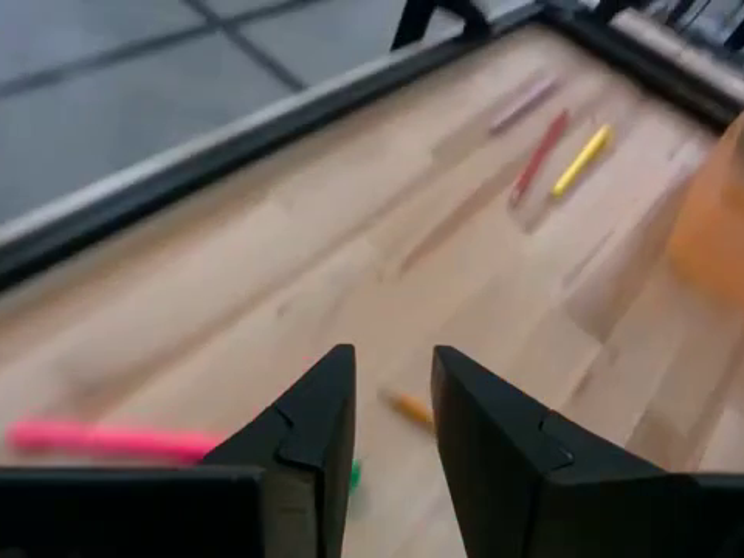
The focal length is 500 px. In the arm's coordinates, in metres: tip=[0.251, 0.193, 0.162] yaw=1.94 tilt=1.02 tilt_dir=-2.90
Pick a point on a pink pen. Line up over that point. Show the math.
Pink pen: pixel (33, 434)
Going straight down, the gripper lands at: (305, 536)
Error right in the image: about -0.137 m
Error up in the image: about 0.039 m
Image right, in the arm's axes = (cos(yaw), sin(yaw)) = (cos(1.94), sin(1.94)) = (-0.361, 0.933)
Image up, in the arm's axes = (-sin(yaw), cos(yaw)) = (-0.933, -0.361)
Move = error right * image right + error up * image up = -0.137 * (-0.361, 0.933) + 0.039 * (-0.933, -0.361) = (0.013, -0.142) m
New position = tip + move = (0.251, 0.193) + (0.013, -0.142) = (0.264, 0.051) m
Distance to move = sqrt(0.013^2 + (-0.142)^2) = 0.143 m
Lined up before moving (within 0.02 m)? 0.143 >= 0.02, so no
